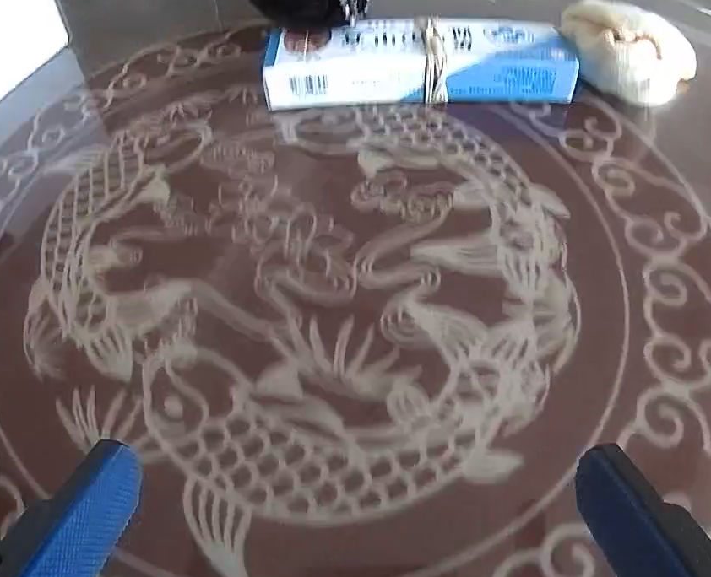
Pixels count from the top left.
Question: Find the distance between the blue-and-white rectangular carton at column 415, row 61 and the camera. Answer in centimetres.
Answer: The depth at the blue-and-white rectangular carton at column 415, row 61 is 20.5cm.

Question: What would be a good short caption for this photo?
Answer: Gripper above a fish-patterned tabletop

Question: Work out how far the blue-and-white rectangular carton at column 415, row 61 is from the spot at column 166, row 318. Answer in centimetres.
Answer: The spot at column 166, row 318 lies at a distance from the blue-and-white rectangular carton at column 415, row 61 of about 14.4cm.

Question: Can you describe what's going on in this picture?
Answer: Two blue gripper fingers reach over a shiny brown surface decorated with pale fish and scrollwork, with a blue-and-white box and a cream-coloured bundle near the far edge.

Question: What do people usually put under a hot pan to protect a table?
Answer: A trivet or heat-proof mat

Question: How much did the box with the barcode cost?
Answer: Can't tell from the photo.

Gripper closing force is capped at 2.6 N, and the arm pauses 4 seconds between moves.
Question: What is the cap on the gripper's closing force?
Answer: The closing force is capped at 2.6 N.

